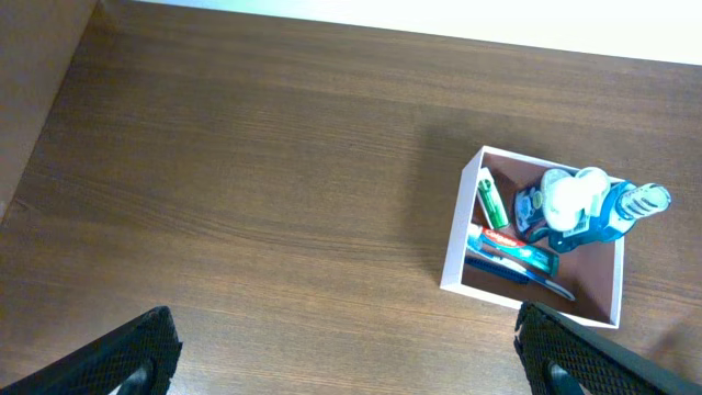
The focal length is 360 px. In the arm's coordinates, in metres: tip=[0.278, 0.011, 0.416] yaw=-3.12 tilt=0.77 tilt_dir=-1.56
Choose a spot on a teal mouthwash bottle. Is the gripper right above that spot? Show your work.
Teal mouthwash bottle: pixel (632, 203)
Where the gripper would land: (350, 315)
Offset right in the picture ≈ 0.302 m
Offset up in the picture ≈ 0.116 m
Picture right, in the arm's axes = (cos(yaw), sin(yaw)) = (cos(-3.12), sin(-3.12)) = (-1.000, -0.022)
Picture up, in the arm's axes = (-sin(yaw), cos(yaw)) = (0.022, -1.000)
Move = offset right · picture right + offset up · picture up = 0.302 · (-1.000, -0.022) + 0.116 · (0.022, -1.000) = (-0.299, -0.123) m
Target = tip + move = (0.278, 0.011) + (-0.299, -0.123) = (-0.021, -0.112) m
Length of the move = √((-0.299)² + (-0.123)²) = 0.323 m
Lined up (within 0.02 m)? 0.323 ≥ 0.02, so no
